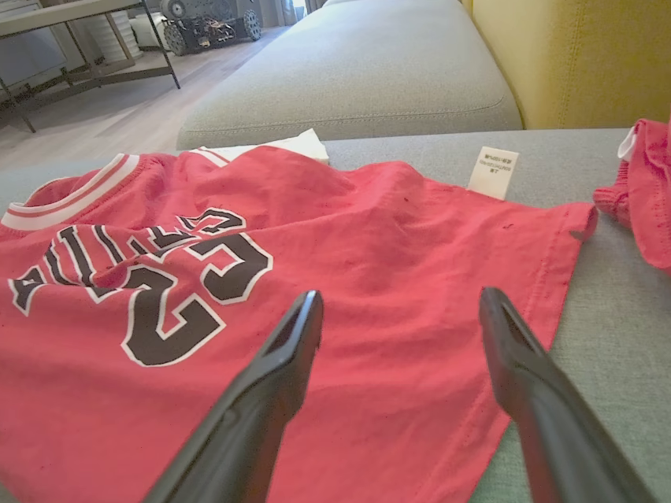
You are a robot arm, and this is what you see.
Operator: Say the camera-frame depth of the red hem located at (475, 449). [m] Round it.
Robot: 0.14m
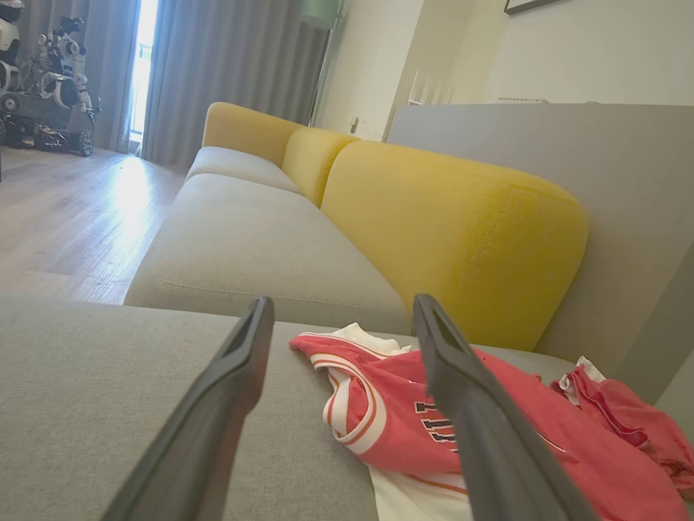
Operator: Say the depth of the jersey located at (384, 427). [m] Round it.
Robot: 0.28m
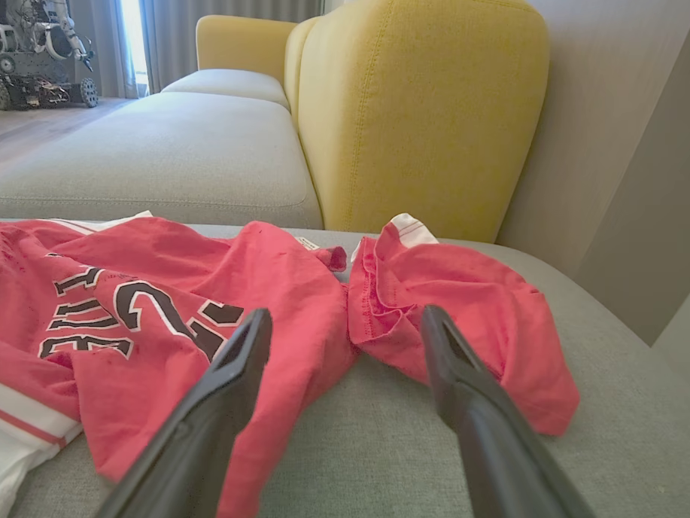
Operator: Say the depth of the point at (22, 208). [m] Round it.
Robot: 0.55m
